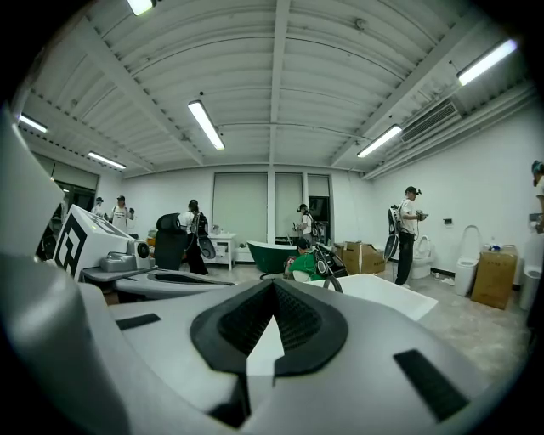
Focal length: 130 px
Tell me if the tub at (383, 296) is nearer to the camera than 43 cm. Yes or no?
no
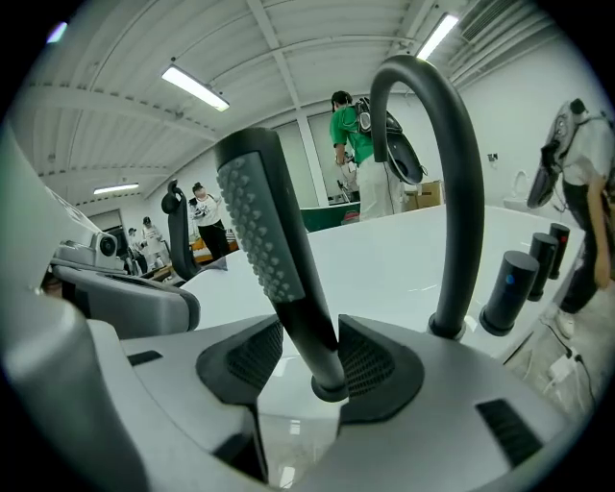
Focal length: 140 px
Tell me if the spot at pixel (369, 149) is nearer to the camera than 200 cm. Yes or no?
yes
